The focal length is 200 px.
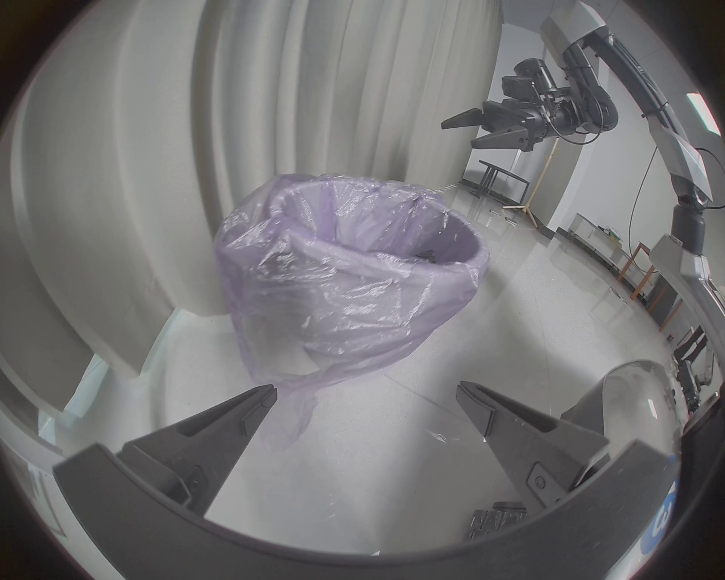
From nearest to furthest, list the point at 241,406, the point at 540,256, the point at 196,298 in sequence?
the point at 241,406 < the point at 196,298 < the point at 540,256

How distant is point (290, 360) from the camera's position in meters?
0.303

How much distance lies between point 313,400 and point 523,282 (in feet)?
2.643

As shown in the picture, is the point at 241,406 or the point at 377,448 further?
the point at 377,448

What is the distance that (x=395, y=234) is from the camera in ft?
0.985

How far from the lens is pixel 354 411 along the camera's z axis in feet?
0.854

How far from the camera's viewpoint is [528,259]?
2.621 ft

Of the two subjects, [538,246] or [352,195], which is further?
[538,246]

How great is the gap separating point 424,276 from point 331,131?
47.1 centimetres

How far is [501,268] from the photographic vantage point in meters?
0.668

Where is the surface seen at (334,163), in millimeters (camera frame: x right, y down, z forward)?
(-71, -329, 451)

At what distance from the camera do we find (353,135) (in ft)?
1.455

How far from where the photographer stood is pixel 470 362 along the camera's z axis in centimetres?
35.6

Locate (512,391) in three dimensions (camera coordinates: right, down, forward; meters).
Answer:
(0.310, 0.207, 0.310)

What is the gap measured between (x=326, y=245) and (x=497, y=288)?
0.641m

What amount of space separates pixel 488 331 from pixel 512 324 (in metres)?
0.106

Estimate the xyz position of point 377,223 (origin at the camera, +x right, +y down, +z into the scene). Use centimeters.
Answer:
(2.5, -10.3, 29.4)

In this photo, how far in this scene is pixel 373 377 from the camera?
1.006 feet

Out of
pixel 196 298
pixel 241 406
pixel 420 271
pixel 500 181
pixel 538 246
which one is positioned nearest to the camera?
pixel 241 406

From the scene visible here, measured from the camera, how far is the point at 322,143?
1.023 feet

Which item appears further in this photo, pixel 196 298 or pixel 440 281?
pixel 196 298

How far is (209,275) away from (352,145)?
47.5 cm

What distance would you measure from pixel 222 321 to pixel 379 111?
70.8cm
